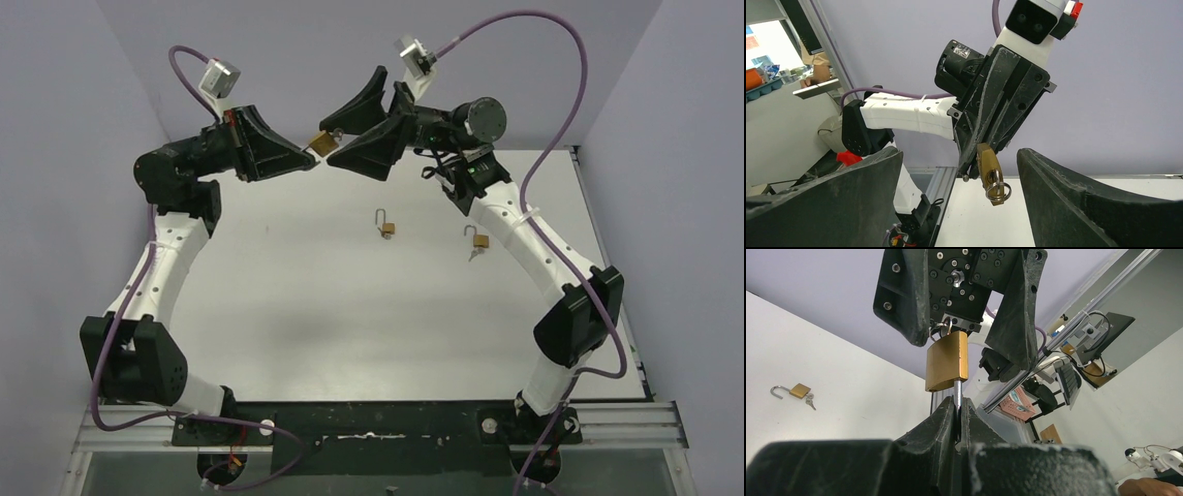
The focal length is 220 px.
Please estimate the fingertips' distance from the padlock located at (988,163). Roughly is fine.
roughly 3 centimeters

